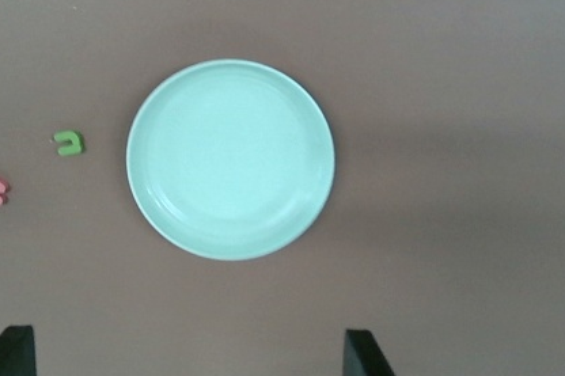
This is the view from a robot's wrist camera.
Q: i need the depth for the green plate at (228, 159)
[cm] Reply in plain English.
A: It's roughly 52.1 cm from the lens.
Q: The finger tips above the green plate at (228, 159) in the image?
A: No.
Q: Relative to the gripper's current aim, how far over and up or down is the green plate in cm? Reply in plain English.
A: 1.4 cm right and 0.9 cm up.
